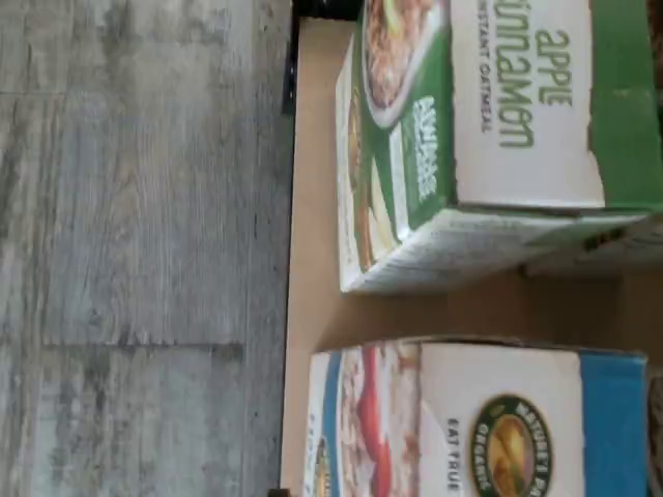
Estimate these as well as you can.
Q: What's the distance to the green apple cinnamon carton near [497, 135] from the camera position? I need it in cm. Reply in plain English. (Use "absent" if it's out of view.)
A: Its depth is about 17.0 centimetres.
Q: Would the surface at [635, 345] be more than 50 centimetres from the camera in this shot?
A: no
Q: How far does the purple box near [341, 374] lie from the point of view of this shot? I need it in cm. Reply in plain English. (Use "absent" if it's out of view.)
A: absent
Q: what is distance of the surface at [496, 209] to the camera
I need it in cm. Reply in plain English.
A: Approximately 16.7 centimetres.
